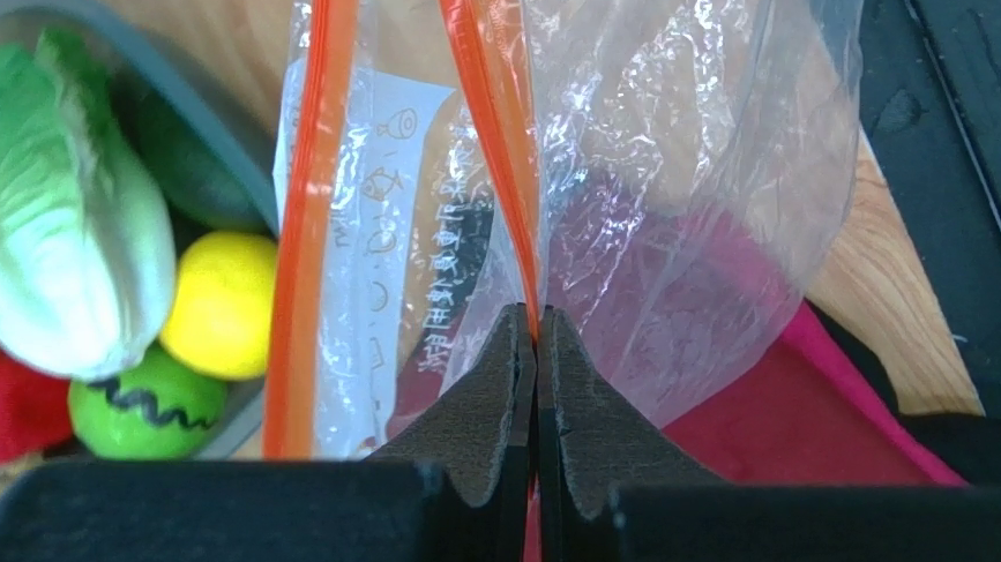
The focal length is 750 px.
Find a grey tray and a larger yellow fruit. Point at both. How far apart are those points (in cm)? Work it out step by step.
Grey tray: pixel (21, 2), depth ~ 35.3 cm
Larger yellow fruit: pixel (216, 329), depth ~ 38.0 cm
Difference across the image ~ 17.9 cm
Depth difference = 38.0 - 35.3 = 2.7 cm
Straight-line distance = sqrt(difference across the image**2 + depth difference**2) = sqrt(17.9**2 + 2.7**2) = 18.1 cm
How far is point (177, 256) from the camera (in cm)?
38.6
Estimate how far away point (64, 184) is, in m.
0.336
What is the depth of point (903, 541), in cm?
3.2
